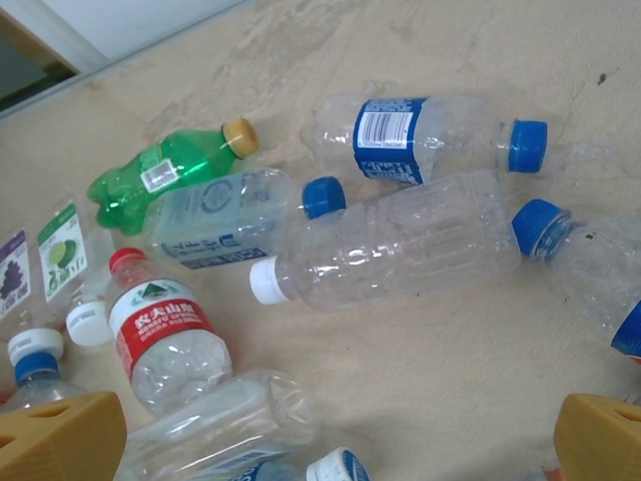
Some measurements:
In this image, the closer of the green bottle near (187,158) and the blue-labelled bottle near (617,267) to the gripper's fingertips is the blue-labelled bottle.
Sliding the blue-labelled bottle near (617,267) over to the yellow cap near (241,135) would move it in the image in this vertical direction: up.
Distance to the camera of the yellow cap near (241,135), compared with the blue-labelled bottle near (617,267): farther.
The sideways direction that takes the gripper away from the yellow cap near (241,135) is right.
